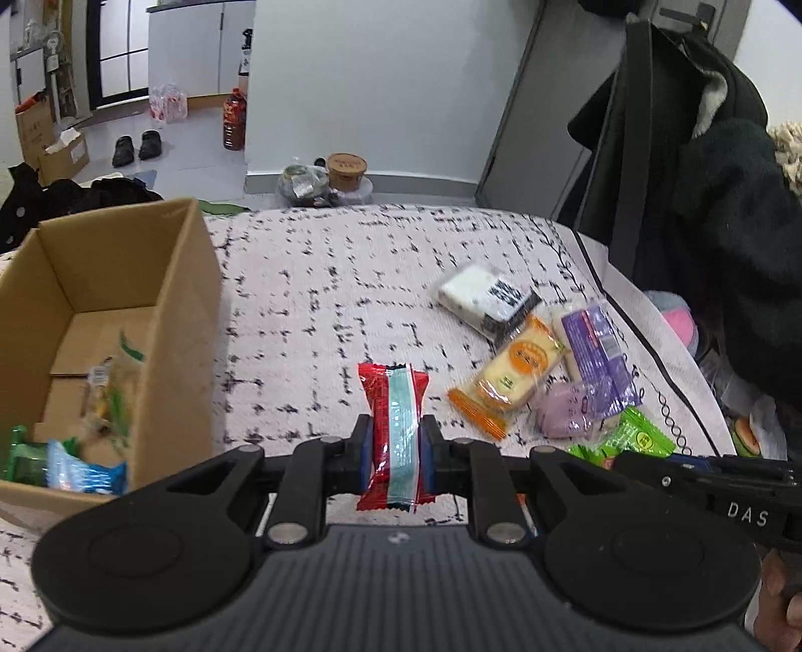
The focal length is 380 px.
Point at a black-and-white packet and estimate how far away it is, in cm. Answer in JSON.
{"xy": [483, 296], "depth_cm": 28.3}
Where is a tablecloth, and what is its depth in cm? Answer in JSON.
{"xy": [321, 300], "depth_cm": 30.0}
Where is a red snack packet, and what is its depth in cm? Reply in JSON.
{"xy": [394, 431], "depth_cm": 13.3}
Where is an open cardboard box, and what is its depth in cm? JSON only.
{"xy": [166, 321], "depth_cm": 15.4}
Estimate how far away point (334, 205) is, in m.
1.183
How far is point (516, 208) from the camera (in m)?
1.232
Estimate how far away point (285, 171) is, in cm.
107.0
